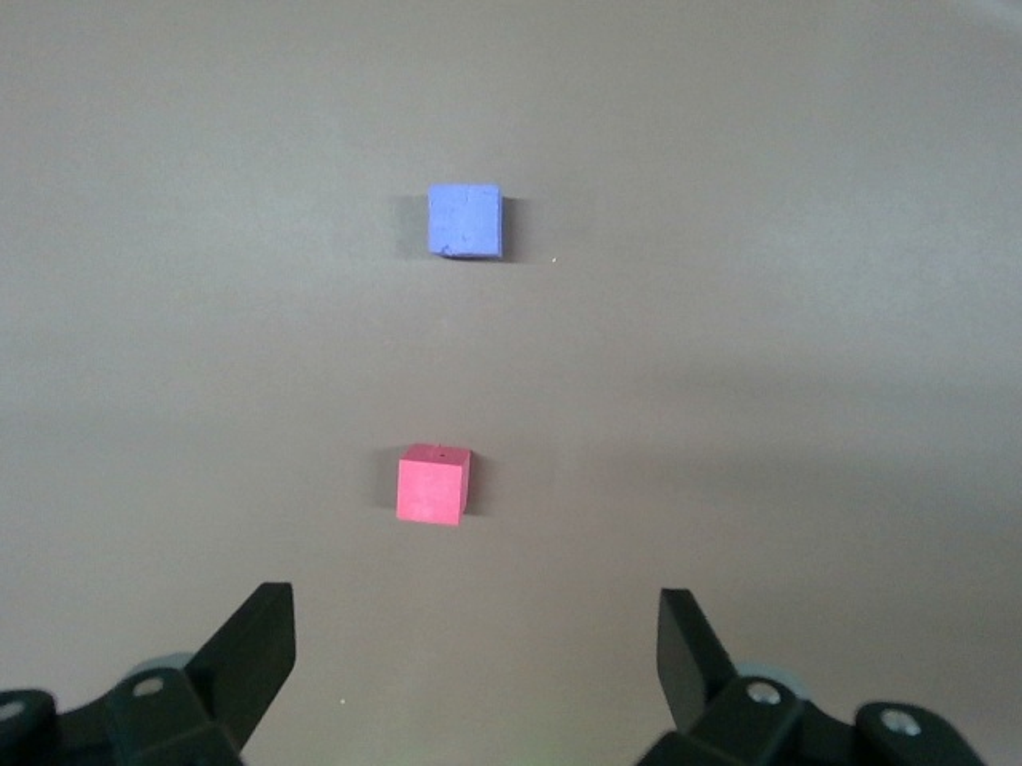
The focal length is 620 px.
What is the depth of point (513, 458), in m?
0.632
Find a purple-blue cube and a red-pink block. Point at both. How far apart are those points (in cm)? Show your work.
Purple-blue cube: at (467, 216), depth ≈ 53.9 cm
Red-pink block: at (431, 469), depth ≈ 57.7 cm
Difference in the image plane ≈ 22.9 cm
Depth difference = 57.7 - 53.9 = 3.8 cm
Distance = √(difference in the image plane² + depth difference²) = √(22.9² + 3.8²) = 23.2 cm
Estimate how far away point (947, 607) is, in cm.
63.3
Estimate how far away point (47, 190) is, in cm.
61.1
